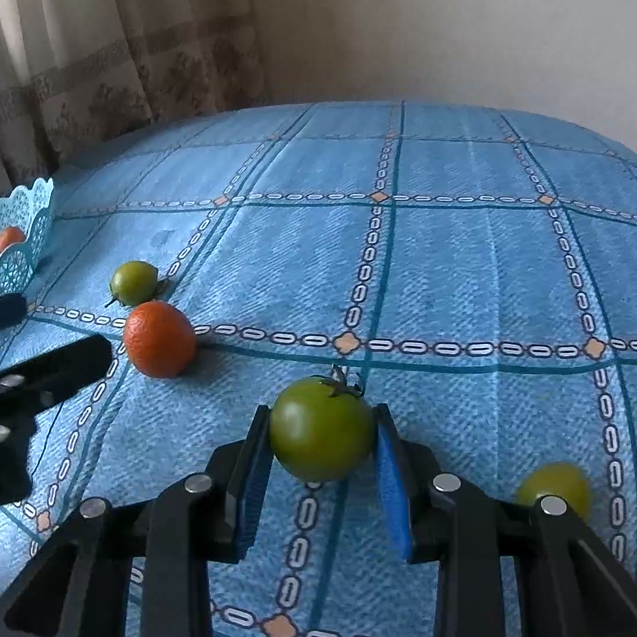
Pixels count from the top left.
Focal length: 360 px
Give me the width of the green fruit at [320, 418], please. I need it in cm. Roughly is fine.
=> Around 3 cm, I'd say.
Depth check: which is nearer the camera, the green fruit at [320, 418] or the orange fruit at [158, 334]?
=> The green fruit is closer.
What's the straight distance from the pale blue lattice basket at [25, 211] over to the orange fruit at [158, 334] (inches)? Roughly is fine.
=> About 13 in apart.
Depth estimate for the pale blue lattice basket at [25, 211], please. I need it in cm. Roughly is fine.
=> The depth is 29 cm.
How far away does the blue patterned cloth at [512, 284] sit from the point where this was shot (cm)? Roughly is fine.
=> The camera is 18 cm from the blue patterned cloth at [512, 284].
